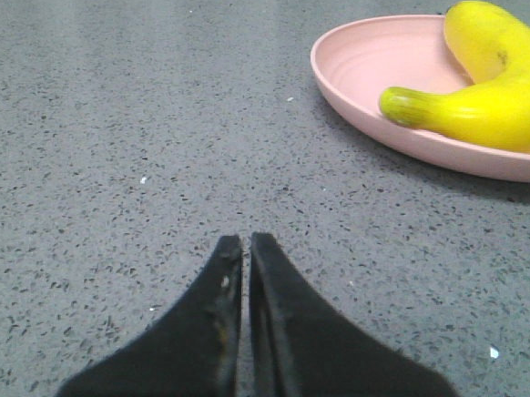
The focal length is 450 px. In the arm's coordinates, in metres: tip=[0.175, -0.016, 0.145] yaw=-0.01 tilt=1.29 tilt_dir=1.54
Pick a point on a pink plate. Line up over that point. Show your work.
Pink plate: at (362, 57)
Spot straight below the gripper: (232, 366)
Error right in the picture ~ 0.089 m
Error up in the picture ~ 0.228 m
Picture right, in the arm's axes = (cos(yaw), sin(yaw)) = (cos(-0.01), sin(-0.01)) = (1.000, -0.010)
Picture up, in the arm's axes = (-sin(yaw), cos(yaw)) = (0.010, 1.000)
Move = error right * picture right + error up * picture up = 0.089 * (1.000, -0.010) + 0.228 * (0.010, 1.000) = (0.091, 0.227) m
Goal = tip + move = (0.175, -0.016) + (0.091, 0.227) = (0.266, 0.211) m
Distance to move = sqrt(0.091**2 + 0.227**2) = 0.245 m
Lined up already (within 0.02 m)? 0.245 >= 0.02, so no
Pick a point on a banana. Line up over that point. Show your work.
Banana: at (492, 112)
Spot straight below the gripper: (232, 366)
Error right in the picture ~ 0.110 m
Error up in the picture ~ 0.098 m
Picture right, in the arm's axes = (cos(yaw), sin(yaw)) = (cos(-0.01), sin(-0.01)) = (1.000, -0.010)
Picture up, in the arm's axes = (-sin(yaw), cos(yaw)) = (0.010, 1.000)
Move = error right * picture right + error up * picture up = 0.110 * (1.000, -0.010) + 0.098 * (0.010, 1.000) = (0.111, 0.097) m
Goal = tip + move = (0.175, -0.016) + (0.111, 0.097) = (0.286, 0.081) m
Distance to move = sqrt(0.111**2 + 0.097**2) = 0.147 m
Lined up already (within 0.02 m)? 0.147 >= 0.02, so no
